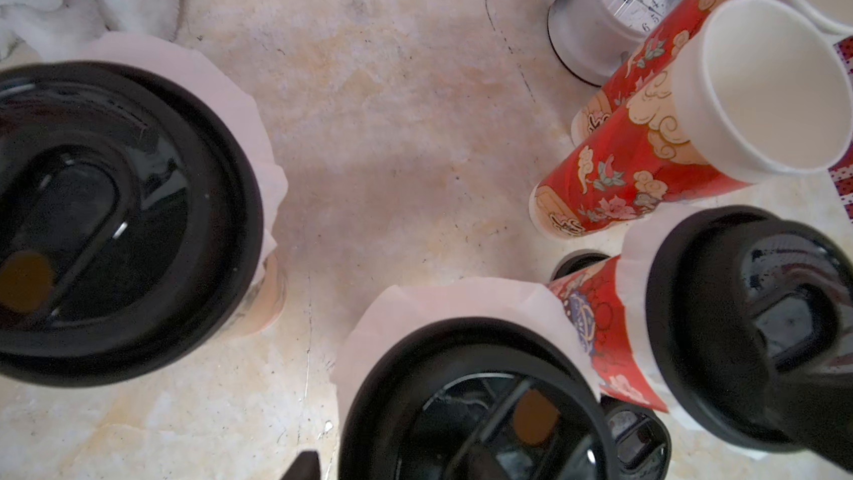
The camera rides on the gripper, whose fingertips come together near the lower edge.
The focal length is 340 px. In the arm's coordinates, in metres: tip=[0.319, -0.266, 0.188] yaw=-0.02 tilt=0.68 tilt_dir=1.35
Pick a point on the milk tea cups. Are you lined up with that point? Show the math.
Milk tea cups: at (764, 82)
Where the gripper would land if lowered vertically: (391, 468)
Offset right in the image ≈ 0.210 m
Offset up in the image ≈ 0.164 m
Image right, in the arm's axes = (cos(yaw), sin(yaw)) = (cos(-0.02), sin(-0.02)) = (1.000, -0.020)
Image up, in the arm's axes = (-sin(yaw), cos(yaw)) = (0.020, 1.000)
Move = offset right · image right + offset up · image up = 0.210 · (1.000, -0.020) + 0.164 · (0.020, 1.000) = (0.213, 0.160) m
Goal = tip + move = (0.319, -0.266) + (0.213, 0.160) = (0.532, -0.106) m
Distance to move = √(0.213² + 0.160²) = 0.266 m
Lined up (within 0.02 m)? 0.266 ≥ 0.02, so no
